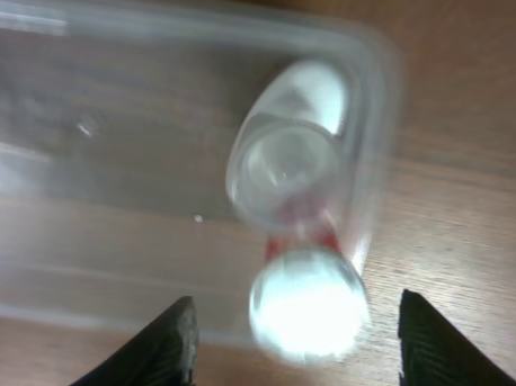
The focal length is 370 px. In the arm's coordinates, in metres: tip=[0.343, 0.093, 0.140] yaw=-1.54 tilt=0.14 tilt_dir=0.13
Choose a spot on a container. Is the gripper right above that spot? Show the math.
Container: pixel (96, 88)
Spot straight below the gripper: (283, 306)
Gap right in the image ≈ -0.119 m
Gap up in the image ≈ 0.054 m
Image right, in the arm's axes = (cos(yaw), sin(yaw)) = (cos(-1.54), sin(-1.54)) = (0.031, -1.000)
Image up, in the arm's axes = (-sin(yaw), cos(yaw)) = (1.000, 0.031)
Move = gap right * image right + gap up * image up = -0.119 * (0.031, -1.000) + 0.054 * (1.000, 0.031) = (0.050, 0.121) m
New position = tip + move = (0.343, 0.093) + (0.050, 0.121) = (0.393, 0.214) m
Distance to move = sqrt(0.050^2 + 0.121^2) = 0.131 m
Lined up (within 0.02 m)? 0.131 >= 0.02, so no
